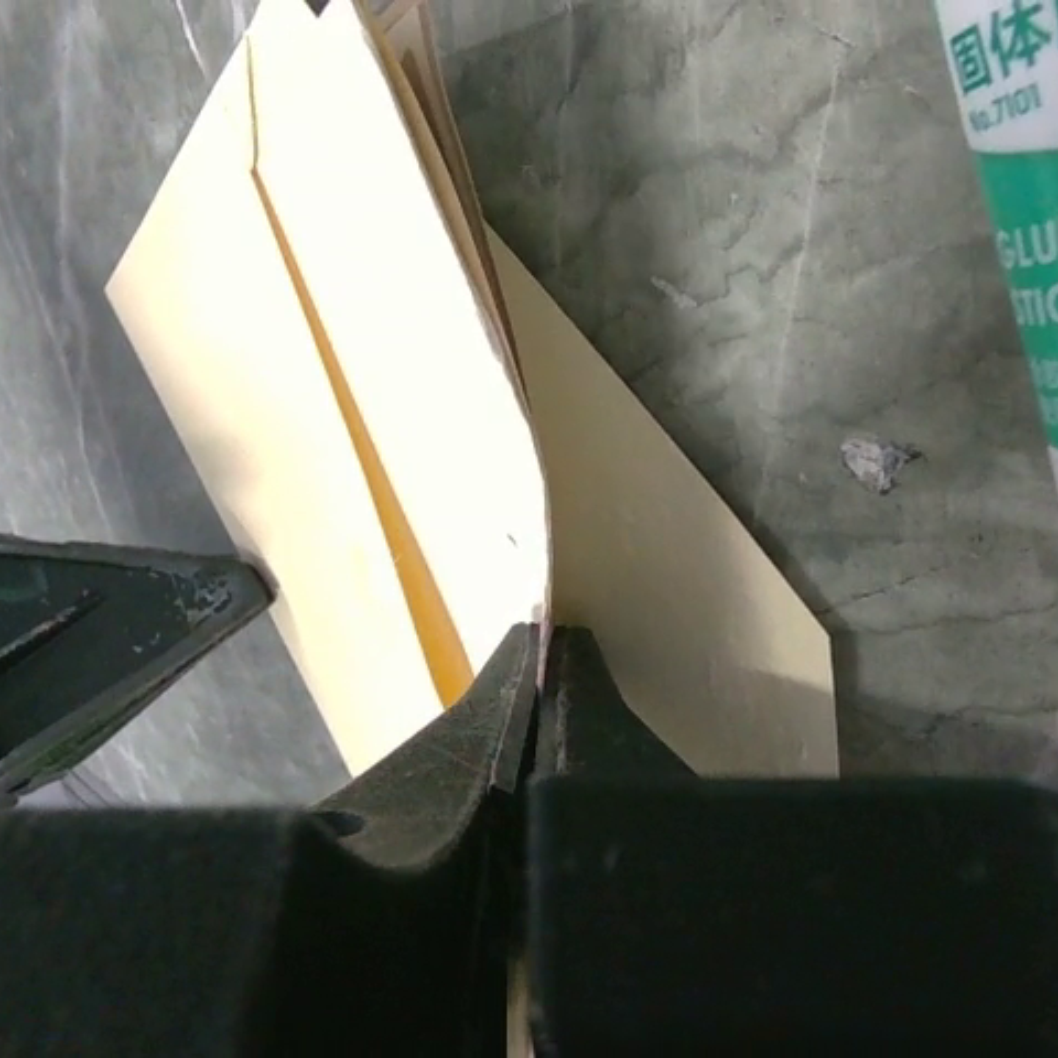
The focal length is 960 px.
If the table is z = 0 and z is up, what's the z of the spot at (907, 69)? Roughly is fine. around 0.00 m
